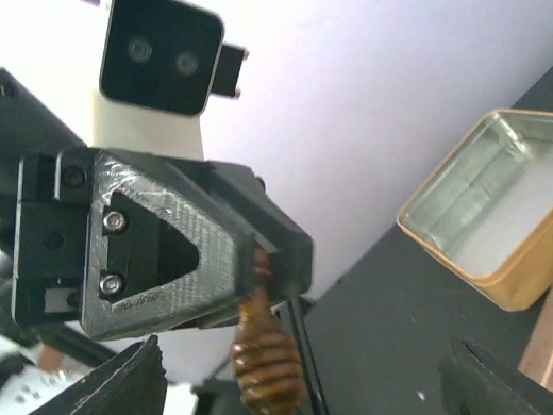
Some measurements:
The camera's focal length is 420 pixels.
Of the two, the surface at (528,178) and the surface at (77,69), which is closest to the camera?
the surface at (528,178)
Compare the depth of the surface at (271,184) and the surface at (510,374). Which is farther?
the surface at (271,184)
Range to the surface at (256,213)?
124 mm
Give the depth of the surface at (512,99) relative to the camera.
630 mm
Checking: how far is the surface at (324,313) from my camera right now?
609 mm
